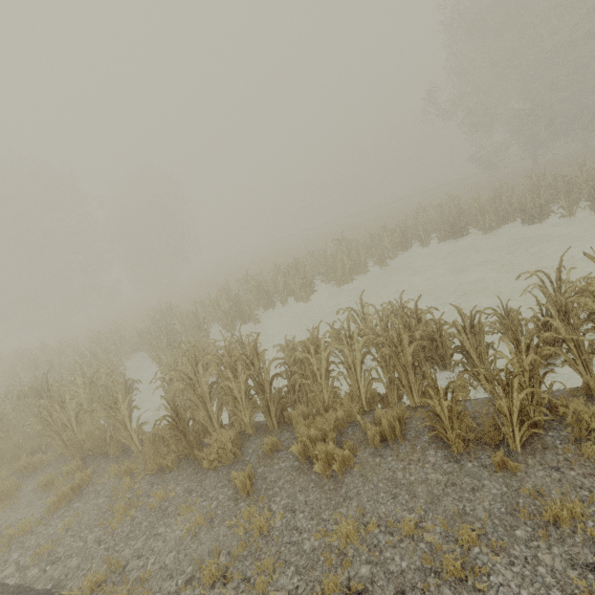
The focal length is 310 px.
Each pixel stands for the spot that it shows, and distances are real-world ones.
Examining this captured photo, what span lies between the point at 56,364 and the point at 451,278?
1711 cm

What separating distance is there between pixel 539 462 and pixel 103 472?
25.1 feet

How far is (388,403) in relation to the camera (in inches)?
225

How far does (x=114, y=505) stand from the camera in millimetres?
5389

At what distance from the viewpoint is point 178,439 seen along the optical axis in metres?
5.88

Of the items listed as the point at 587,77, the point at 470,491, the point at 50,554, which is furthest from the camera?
the point at 587,77

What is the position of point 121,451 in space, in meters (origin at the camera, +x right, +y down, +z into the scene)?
(-3.93, 3.42, 6.87)

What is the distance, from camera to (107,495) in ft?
18.8

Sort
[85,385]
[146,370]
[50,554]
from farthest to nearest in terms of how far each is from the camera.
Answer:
1. [146,370]
2. [85,385]
3. [50,554]

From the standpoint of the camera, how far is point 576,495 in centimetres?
315

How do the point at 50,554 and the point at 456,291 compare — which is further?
the point at 456,291

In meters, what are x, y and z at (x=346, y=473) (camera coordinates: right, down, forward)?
(0.70, 2.50, 4.35)

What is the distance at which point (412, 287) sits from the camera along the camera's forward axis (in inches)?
506

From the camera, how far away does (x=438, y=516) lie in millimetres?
3421

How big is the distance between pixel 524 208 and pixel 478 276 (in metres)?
5.10

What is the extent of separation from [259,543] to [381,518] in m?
1.53

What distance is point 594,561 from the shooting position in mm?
2649

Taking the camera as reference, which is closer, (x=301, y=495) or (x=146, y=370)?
(x=301, y=495)

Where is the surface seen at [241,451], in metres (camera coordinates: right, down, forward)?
(-1.01, 2.79, 5.56)

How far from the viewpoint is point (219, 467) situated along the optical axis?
5.38m

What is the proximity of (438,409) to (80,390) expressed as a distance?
8.66 meters

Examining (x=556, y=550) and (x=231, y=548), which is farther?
(x=231, y=548)
